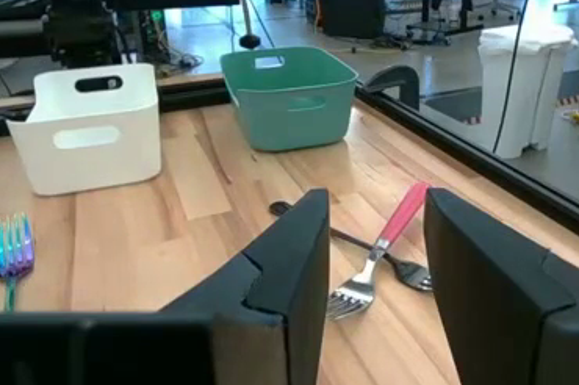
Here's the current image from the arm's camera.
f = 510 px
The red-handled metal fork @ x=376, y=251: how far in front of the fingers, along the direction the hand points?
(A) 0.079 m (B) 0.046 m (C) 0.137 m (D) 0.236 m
(D)
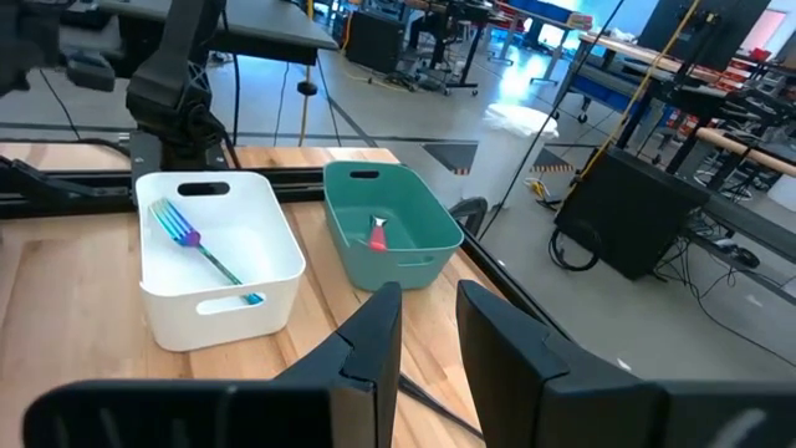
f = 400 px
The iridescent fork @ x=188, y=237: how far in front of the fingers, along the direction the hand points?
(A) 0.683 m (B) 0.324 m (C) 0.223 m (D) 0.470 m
(B)
